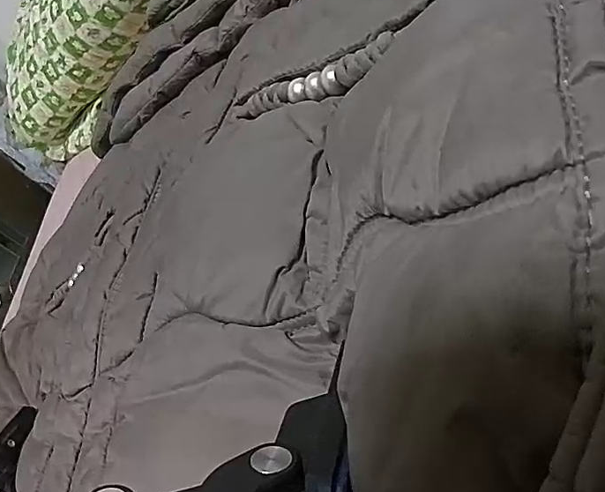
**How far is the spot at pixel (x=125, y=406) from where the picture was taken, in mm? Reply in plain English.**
The camera is 187mm from the spot at pixel (x=125, y=406).

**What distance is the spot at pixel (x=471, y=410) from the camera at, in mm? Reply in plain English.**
It's 65mm away.

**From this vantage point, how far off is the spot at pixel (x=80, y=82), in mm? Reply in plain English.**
About 839mm.

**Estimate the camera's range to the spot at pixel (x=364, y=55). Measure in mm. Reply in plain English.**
Around 172mm.

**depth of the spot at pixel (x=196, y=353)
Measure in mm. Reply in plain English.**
Looks like 165mm.

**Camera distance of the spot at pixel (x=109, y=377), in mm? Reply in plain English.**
The depth is 214mm.

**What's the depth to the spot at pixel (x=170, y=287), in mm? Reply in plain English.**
I'd say 200mm.

